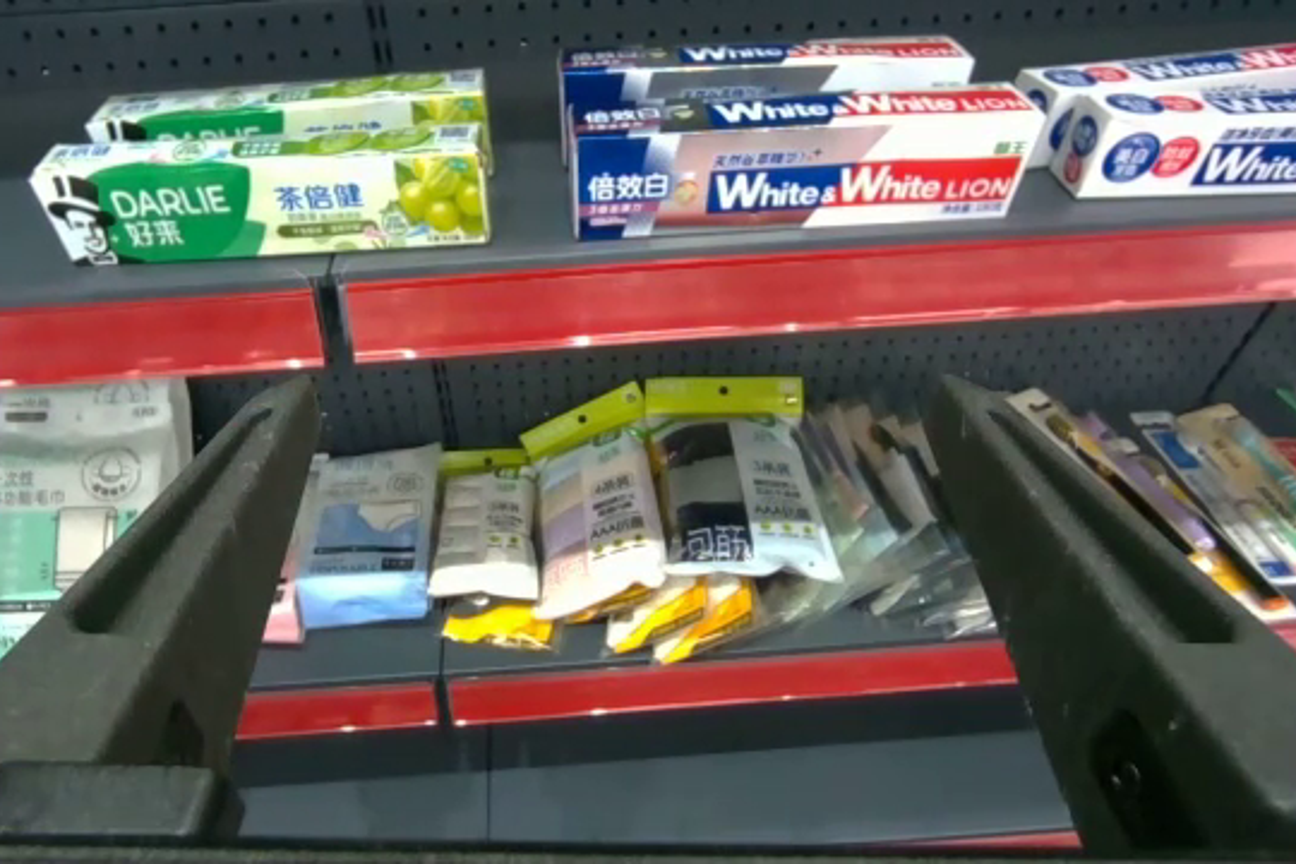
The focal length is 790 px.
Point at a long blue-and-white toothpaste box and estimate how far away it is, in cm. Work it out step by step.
Location: (1165, 145)
Endpoints: (1188, 95), (1190, 195)
Apparent span = sqrt((1190 - 1188)**2 + (195 - 95)**2) = 100 px
Real span ~ 5.2 cm
Distance from the camera = focal length * real span / apparent span = 790 * 5.2 / 100 = 41.1 cm
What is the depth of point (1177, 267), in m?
0.411
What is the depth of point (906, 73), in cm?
42.6
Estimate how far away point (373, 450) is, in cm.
84.7
